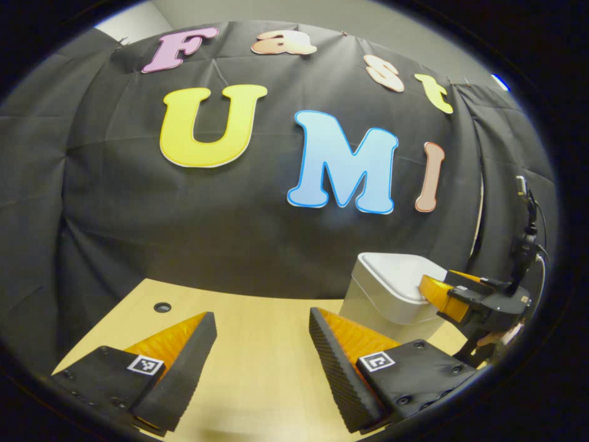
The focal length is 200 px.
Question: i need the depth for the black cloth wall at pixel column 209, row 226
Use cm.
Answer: 56.5

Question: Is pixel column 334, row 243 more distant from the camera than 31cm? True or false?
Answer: true

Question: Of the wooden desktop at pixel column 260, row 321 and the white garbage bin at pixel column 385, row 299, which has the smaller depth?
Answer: white garbage bin

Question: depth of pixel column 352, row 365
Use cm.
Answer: 7.1

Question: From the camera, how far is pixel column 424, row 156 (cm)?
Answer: 62.1

